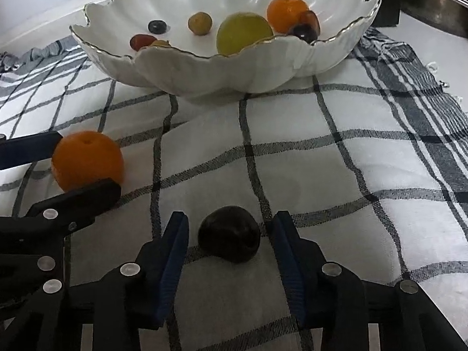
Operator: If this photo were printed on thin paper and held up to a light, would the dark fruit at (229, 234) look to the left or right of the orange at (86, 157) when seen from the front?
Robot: right
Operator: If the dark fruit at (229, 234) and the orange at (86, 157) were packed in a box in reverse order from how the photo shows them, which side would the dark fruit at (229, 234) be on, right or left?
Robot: left
